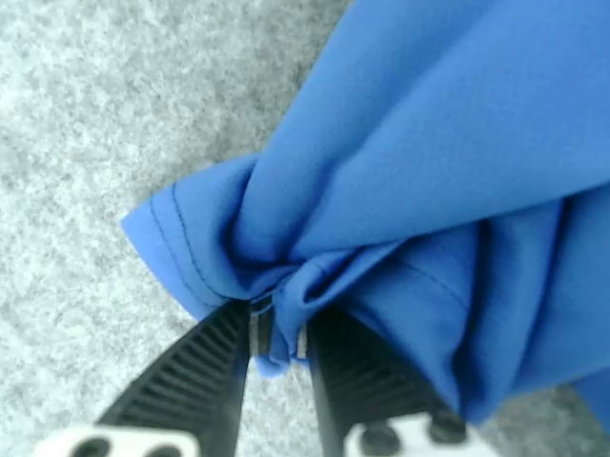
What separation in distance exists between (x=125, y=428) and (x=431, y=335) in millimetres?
73

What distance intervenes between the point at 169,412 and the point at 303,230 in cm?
5.2

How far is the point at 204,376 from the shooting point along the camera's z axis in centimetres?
9.2

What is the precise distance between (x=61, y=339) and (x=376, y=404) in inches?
4.38

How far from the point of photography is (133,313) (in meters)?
0.144

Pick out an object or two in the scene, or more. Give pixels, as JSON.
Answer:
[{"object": "blue shirt", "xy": [429, 189]}]

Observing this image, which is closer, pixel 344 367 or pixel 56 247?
pixel 344 367

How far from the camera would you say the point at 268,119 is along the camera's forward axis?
0.124 metres

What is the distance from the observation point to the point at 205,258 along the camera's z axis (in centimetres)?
11.4

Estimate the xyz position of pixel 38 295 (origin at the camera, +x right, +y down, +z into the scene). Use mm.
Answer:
(-83, 23, 140)

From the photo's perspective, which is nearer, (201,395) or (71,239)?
(201,395)

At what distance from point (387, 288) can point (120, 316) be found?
0.288 ft

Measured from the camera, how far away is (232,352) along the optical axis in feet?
0.326

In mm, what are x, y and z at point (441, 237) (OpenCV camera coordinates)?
(38, 3, 115)

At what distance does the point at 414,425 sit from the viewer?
0.078m

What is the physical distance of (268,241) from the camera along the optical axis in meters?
0.113

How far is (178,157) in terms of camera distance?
127mm
